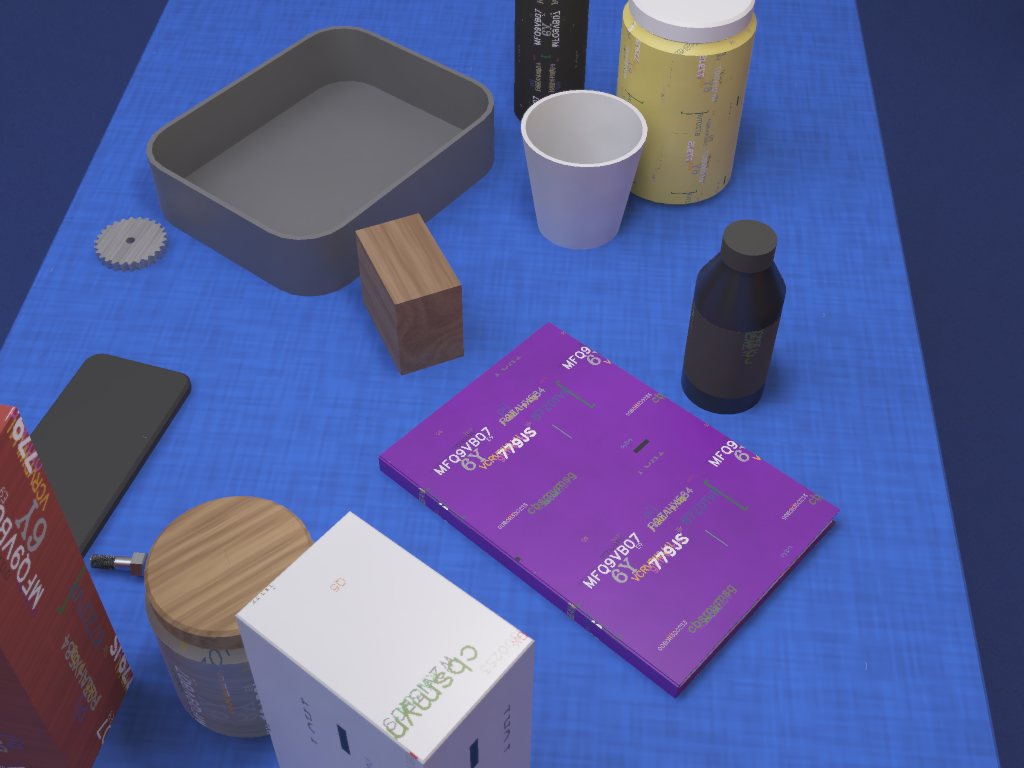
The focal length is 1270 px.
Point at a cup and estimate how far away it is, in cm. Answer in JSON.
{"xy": [582, 190], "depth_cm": 82.6}
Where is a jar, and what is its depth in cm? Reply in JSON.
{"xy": [207, 598], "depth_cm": 57.3}
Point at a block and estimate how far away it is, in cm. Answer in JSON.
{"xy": [411, 293], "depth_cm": 75.6}
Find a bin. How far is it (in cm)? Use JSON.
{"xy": [321, 155], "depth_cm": 93.9}
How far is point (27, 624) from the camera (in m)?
0.533
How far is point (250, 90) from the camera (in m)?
0.933
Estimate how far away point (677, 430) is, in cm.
75.1
